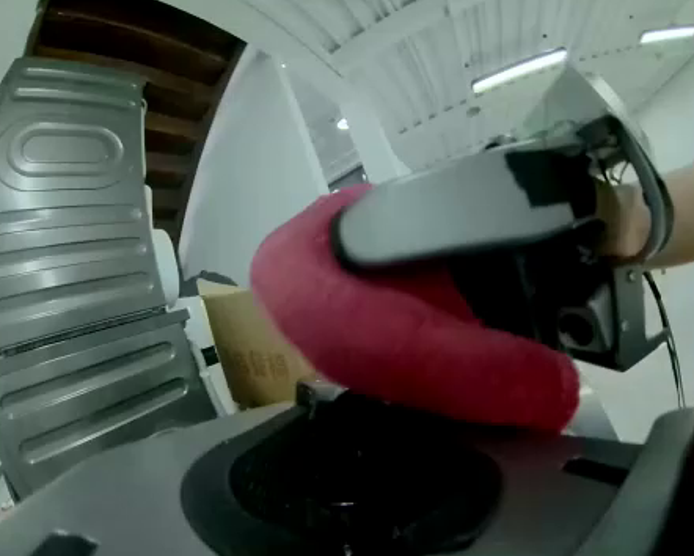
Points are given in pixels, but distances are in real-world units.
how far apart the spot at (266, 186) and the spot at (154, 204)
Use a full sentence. In the real scene, the spot at (266, 186) and the spot at (154, 204) are separated by 38.0 inches, point to point.
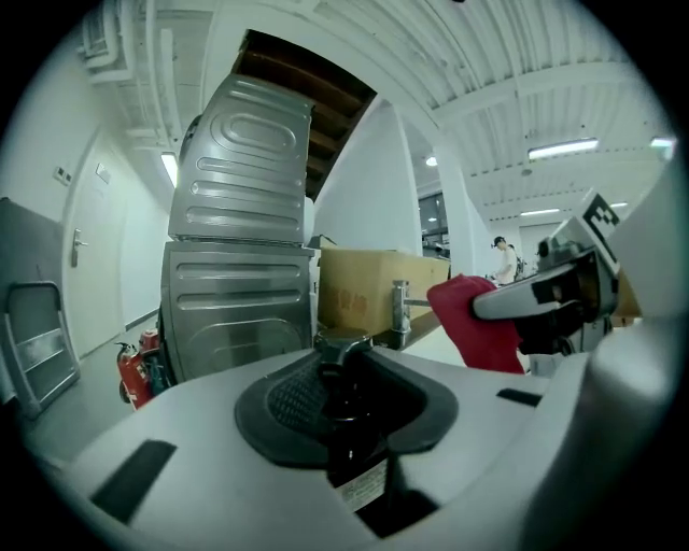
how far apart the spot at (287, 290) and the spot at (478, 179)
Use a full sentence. In the real scene, the spot at (287, 290) and the spot at (478, 179) are separated by 158.7 inches, point to point.
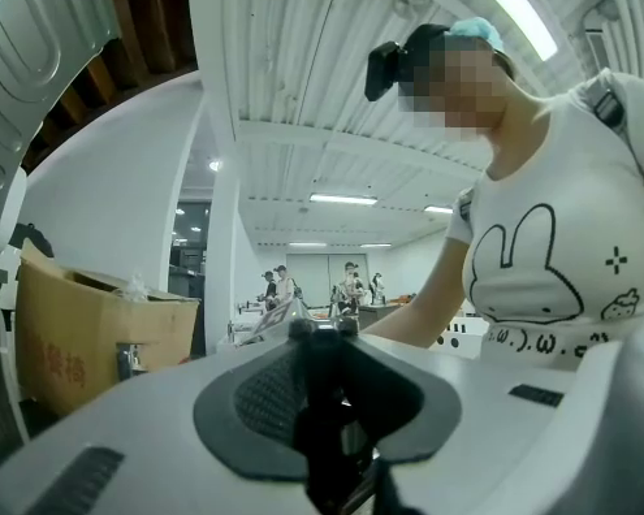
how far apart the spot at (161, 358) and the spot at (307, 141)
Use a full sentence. In the real scene, the spot at (161, 358) and the spot at (307, 141) are separated by 86.3 inches, point to point.
